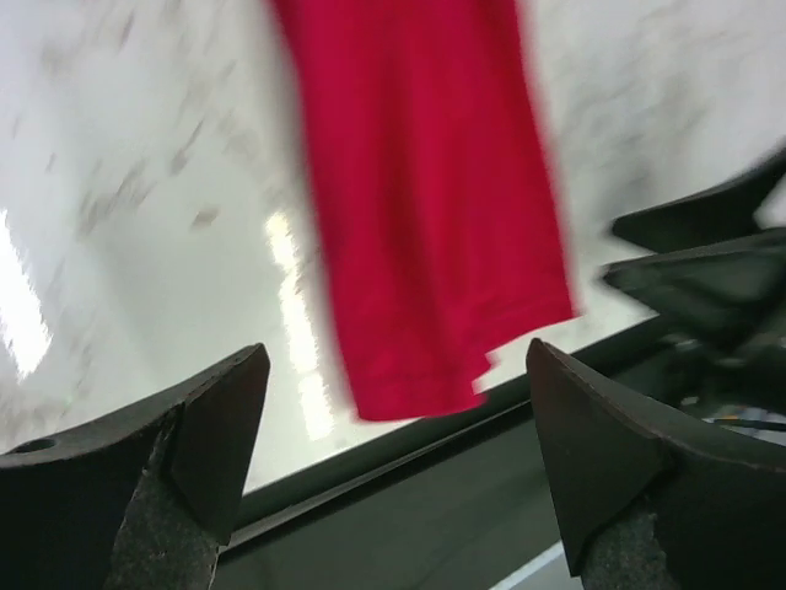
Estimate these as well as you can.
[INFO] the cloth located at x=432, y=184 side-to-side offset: 2 cm right
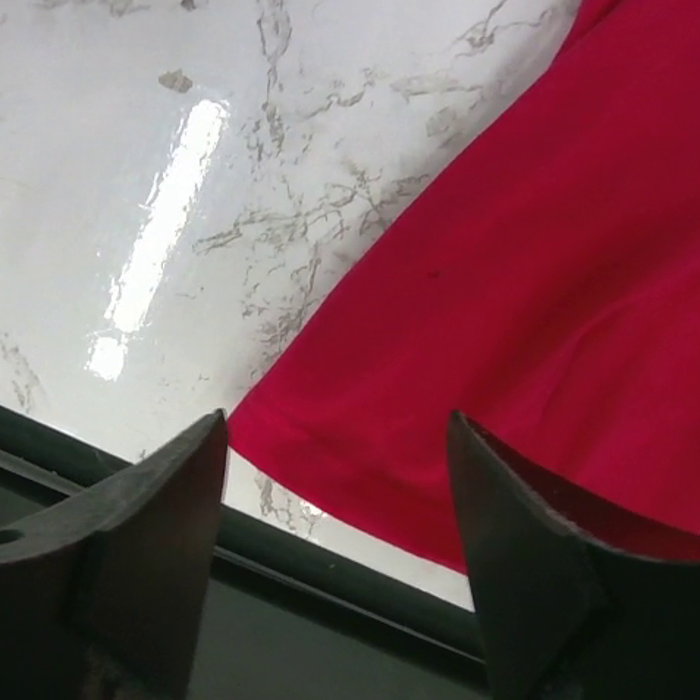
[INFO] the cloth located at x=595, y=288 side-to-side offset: 9 cm right
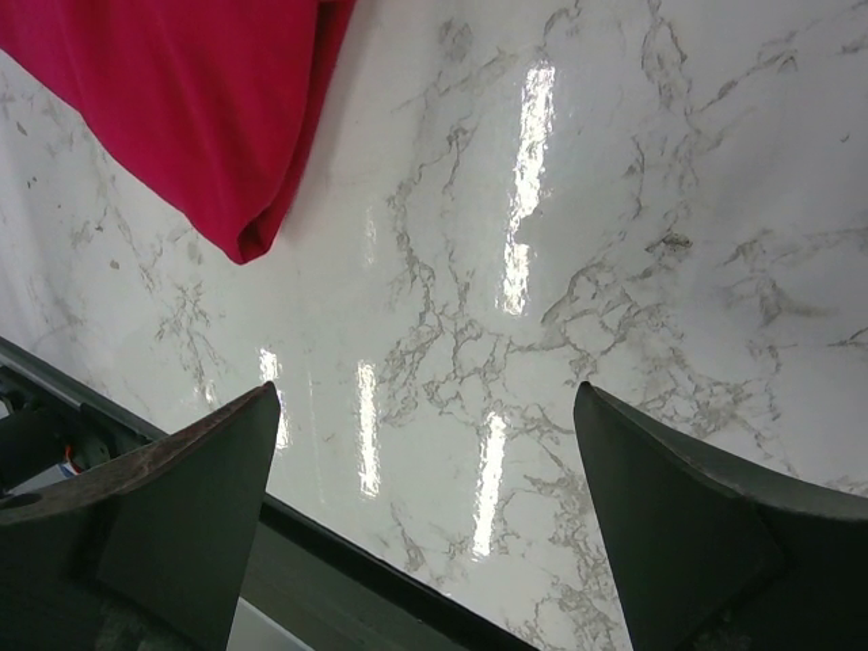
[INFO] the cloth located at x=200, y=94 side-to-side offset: 8 cm left
